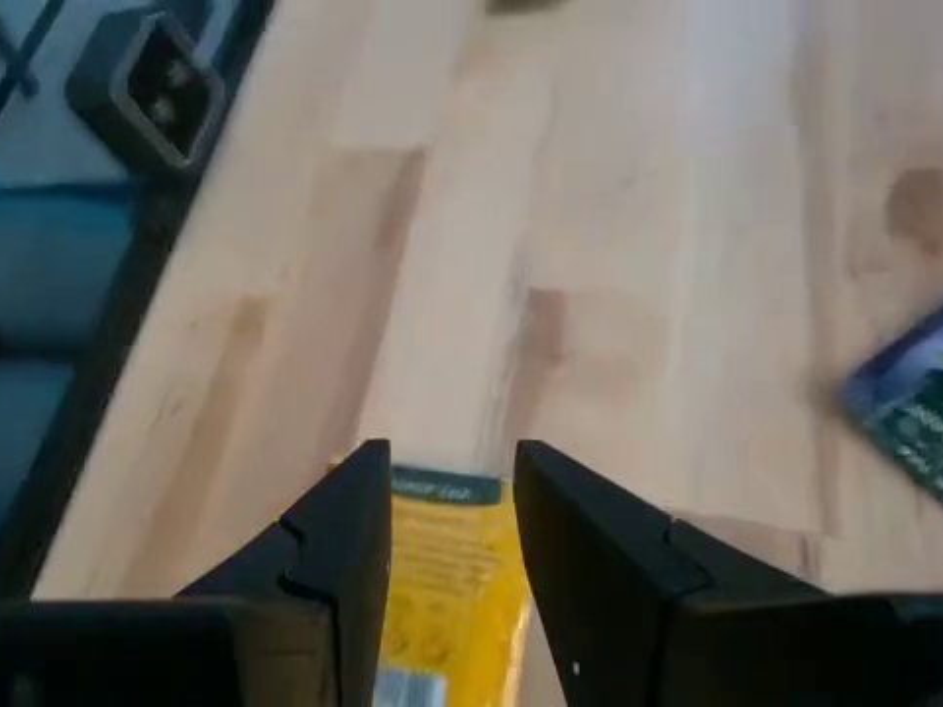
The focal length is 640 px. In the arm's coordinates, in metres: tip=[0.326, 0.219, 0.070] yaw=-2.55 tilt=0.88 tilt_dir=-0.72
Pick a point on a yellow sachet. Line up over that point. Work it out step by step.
Yellow sachet: pixel (439, 570)
Where the gripper would land: (525, 548)
Error right in the picture ~ -0.022 m
Error up in the picture ~ -0.006 m
Picture right, in the arm's axes = (cos(yaw), sin(yaw)) = (cos(-2.55), sin(-2.55)) = (-0.830, -0.558)
Picture up, in the arm's axes = (-sin(yaw), cos(yaw)) = (0.558, -0.830)
Move = error right * picture right + error up * picture up = -0.022 * (-0.830, -0.558) + (-0.006) * (0.558, -0.830) = (0.015, 0.017) m
New position = tip + move = (0.326, 0.219) + (0.015, 0.017) = (0.341, 0.236) m
Distance to move = sqrt(0.015**2 + 0.017**2) = 0.023 m
Already lined up (within 0.02 m)? 0.023 >= 0.02, so no
